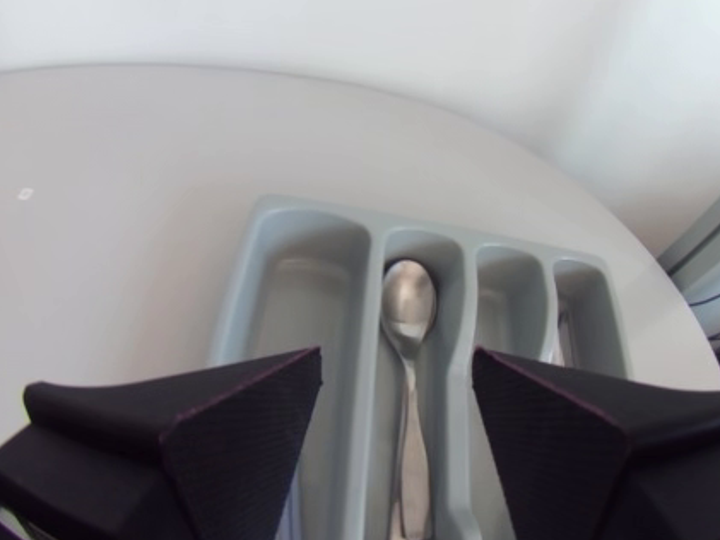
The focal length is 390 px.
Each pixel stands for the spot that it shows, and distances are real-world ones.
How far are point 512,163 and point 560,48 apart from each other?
177 mm

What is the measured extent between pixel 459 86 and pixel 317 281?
0.350 m

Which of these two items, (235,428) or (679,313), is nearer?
(235,428)

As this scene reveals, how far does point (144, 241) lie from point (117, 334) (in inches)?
3.34

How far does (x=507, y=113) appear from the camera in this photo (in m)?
0.493

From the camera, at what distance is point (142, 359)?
0.242 meters

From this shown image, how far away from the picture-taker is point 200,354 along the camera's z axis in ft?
0.830

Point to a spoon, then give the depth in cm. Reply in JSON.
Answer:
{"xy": [411, 378], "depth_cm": 26.3}

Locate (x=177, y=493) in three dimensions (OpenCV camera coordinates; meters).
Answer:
(-0.030, 0.036, 0.050)

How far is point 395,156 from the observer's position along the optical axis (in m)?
0.400

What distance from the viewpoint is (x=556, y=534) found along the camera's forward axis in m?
0.061

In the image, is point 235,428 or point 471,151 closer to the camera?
point 235,428

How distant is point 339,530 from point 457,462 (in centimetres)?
8.7

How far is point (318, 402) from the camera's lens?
0.247 meters

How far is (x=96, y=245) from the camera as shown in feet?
0.933

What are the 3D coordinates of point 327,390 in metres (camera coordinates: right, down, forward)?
(-0.023, 0.081, 0.252)

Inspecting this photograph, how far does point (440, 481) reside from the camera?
212 mm
